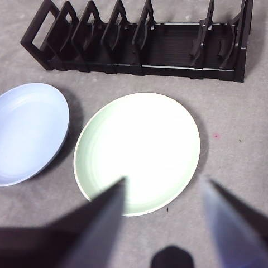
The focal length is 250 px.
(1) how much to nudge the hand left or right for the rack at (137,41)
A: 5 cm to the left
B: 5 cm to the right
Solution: A
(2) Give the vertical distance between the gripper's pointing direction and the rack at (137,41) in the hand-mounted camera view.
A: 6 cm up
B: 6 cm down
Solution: A
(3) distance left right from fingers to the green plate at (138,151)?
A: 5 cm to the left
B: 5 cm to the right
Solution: A
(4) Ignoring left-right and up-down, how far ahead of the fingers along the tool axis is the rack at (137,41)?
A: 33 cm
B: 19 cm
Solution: A
